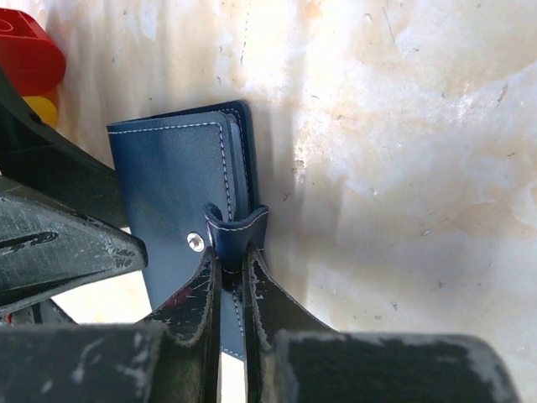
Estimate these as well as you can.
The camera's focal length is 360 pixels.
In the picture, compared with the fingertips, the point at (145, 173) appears higher.
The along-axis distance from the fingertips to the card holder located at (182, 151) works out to 25 mm.
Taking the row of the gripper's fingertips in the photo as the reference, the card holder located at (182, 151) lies above it.
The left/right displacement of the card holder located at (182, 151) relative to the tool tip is 20 mm left.
